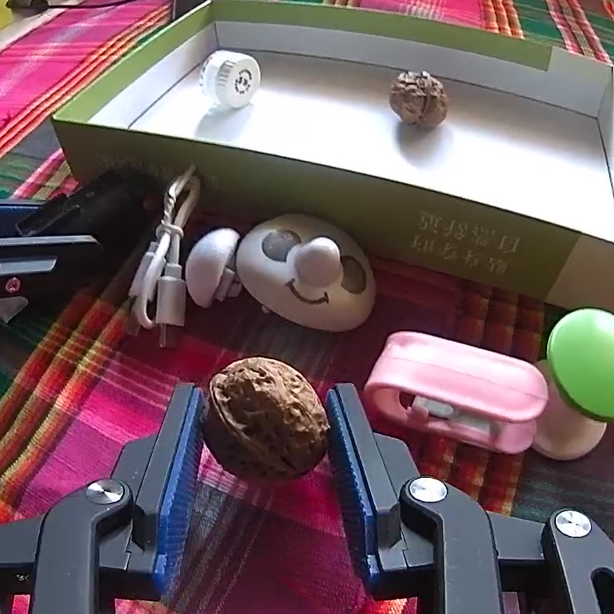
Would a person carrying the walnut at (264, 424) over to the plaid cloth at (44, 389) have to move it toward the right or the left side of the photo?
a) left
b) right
a
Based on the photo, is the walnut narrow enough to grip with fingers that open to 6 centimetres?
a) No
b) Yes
b
